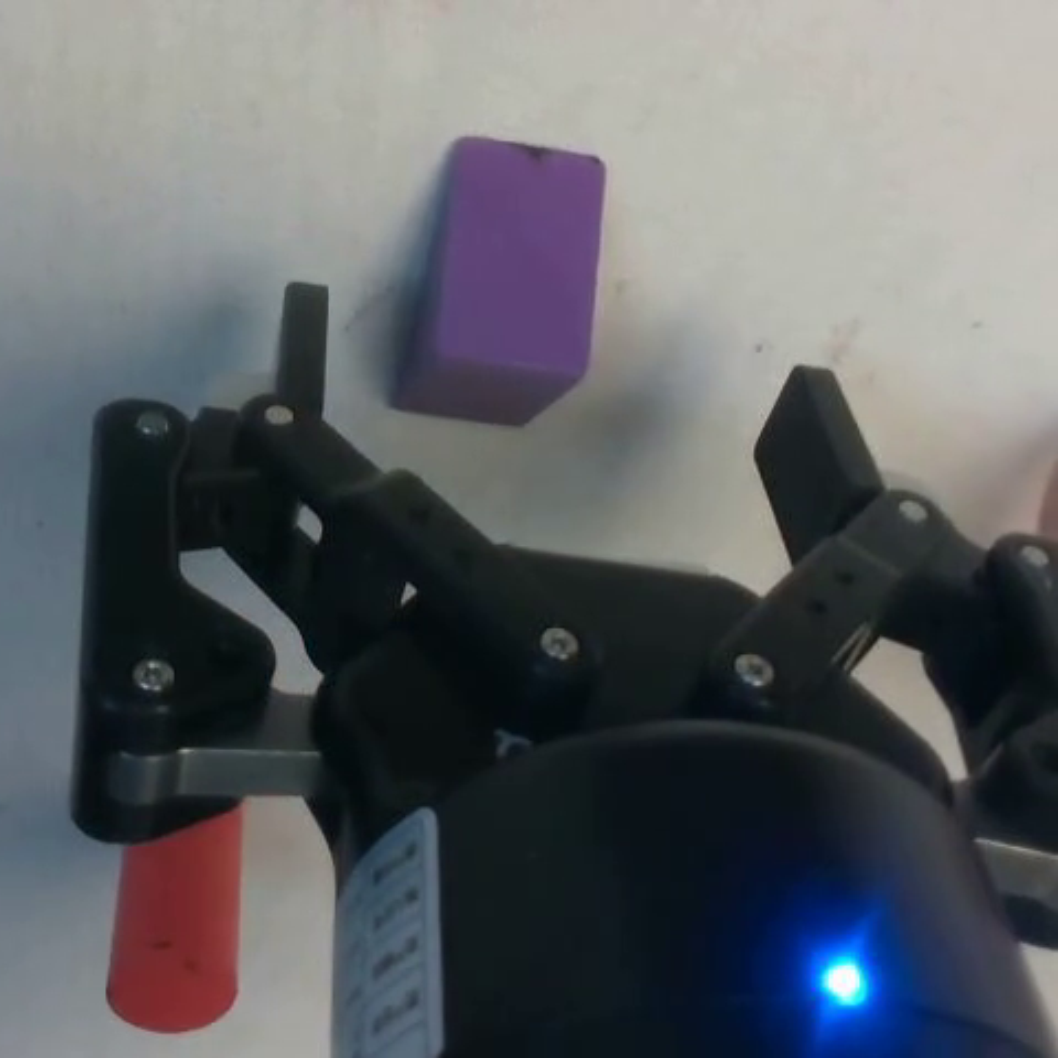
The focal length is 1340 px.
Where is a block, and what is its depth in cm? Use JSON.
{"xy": [505, 274], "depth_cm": 24.0}
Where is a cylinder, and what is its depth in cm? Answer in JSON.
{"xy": [181, 929], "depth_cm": 29.2}
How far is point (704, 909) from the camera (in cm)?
10.5
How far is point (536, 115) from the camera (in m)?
0.243
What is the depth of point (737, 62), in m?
0.240
